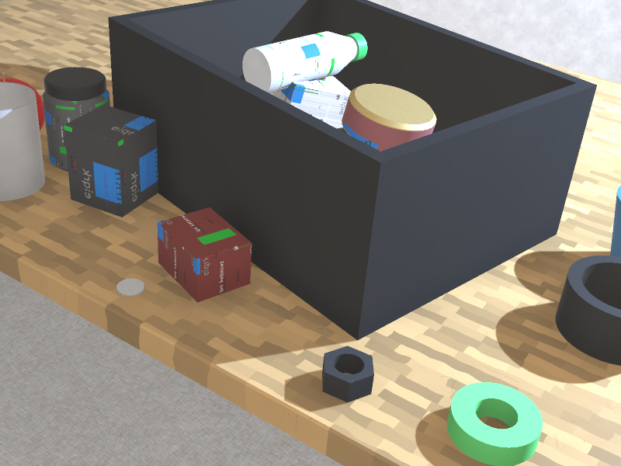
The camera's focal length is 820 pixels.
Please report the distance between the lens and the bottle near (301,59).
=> 0.843 m
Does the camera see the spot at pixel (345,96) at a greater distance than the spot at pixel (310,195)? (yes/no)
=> yes
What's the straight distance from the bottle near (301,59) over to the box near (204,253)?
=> 0.251 m
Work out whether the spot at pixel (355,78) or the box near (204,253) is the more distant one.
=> the spot at pixel (355,78)
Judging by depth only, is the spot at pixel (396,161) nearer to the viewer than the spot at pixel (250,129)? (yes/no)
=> yes
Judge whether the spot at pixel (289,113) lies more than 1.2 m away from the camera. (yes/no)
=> no
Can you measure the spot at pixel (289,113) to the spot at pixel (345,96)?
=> 0.201 m
